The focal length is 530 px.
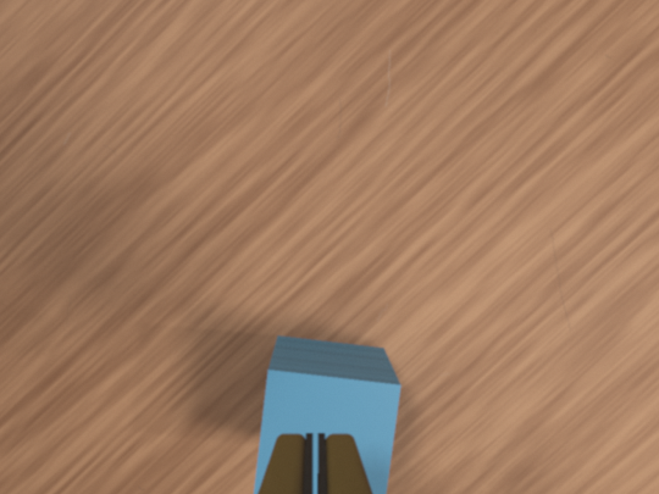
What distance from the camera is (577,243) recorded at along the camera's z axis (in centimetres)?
21.2

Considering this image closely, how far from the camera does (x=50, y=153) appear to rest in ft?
0.668

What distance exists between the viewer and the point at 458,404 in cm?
21.7

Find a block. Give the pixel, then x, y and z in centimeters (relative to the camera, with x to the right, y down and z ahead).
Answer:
(332, 403), at (0.1, 5.0, 17.1)

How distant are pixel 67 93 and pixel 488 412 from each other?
0.208 m

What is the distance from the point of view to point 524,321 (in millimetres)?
215

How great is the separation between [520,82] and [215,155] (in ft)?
0.398

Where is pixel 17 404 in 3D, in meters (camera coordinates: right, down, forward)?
(-0.125, 0.063, 0.212)

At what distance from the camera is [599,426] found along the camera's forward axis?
0.719 feet

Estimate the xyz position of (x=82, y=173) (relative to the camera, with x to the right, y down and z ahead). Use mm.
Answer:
(-96, -28, 205)

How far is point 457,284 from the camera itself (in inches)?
8.37

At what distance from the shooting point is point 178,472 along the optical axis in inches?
8.52

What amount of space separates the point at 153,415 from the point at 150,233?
73 millimetres

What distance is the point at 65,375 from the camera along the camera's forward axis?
0.212m
